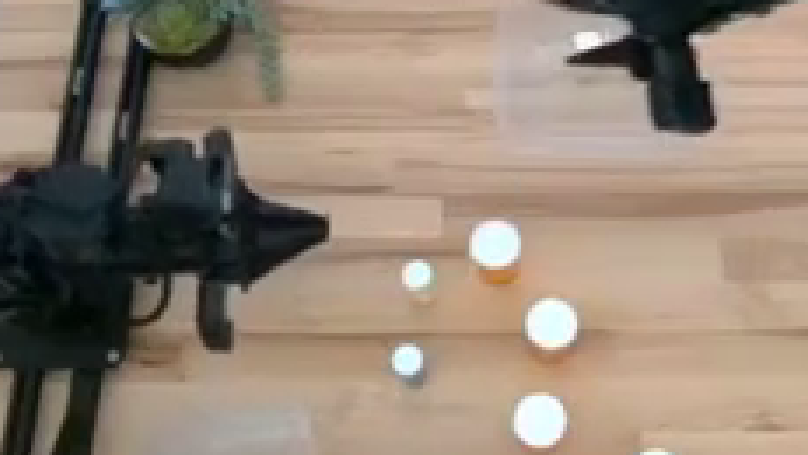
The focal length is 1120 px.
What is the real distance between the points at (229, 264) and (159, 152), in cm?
10.0
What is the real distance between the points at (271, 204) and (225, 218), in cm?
3.8
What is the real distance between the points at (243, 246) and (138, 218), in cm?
8.5
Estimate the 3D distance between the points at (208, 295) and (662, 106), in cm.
36.7
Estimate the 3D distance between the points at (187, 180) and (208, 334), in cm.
11.5
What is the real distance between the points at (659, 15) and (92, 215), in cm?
42.5
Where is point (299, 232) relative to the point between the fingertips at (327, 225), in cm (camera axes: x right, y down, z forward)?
-1.9, 0.4, -1.8
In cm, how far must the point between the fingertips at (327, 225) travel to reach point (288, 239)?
3.6
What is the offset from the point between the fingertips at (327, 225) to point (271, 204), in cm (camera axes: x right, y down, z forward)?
-4.3, -1.7, -0.8
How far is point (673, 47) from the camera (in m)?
0.736
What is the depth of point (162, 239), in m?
0.844
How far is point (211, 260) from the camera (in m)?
0.846
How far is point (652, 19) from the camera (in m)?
0.666
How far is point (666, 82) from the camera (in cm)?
70.8
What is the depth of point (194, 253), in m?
0.860
